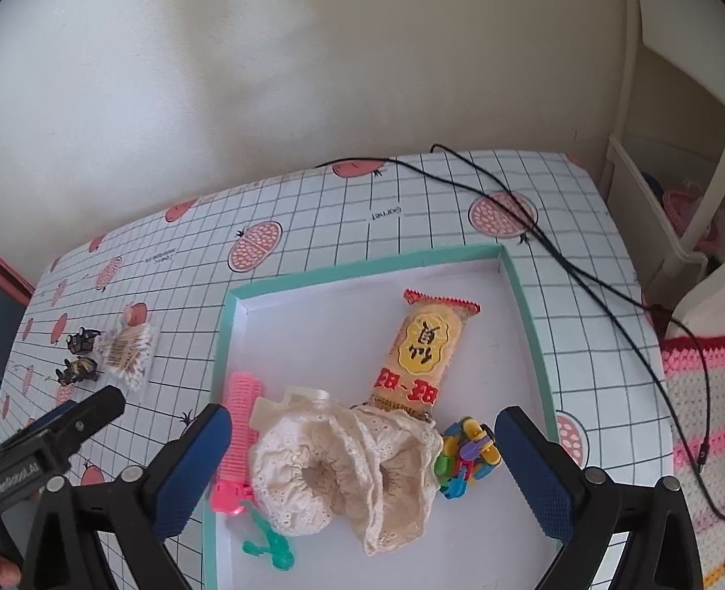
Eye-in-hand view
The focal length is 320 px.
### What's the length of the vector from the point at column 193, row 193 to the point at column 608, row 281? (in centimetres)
63.1 centimeters

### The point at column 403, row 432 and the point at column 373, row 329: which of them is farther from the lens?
The point at column 373, row 329

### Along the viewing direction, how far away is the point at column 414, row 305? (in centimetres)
22.4 centimeters

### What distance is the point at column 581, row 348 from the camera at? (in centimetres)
19.4 centimeters

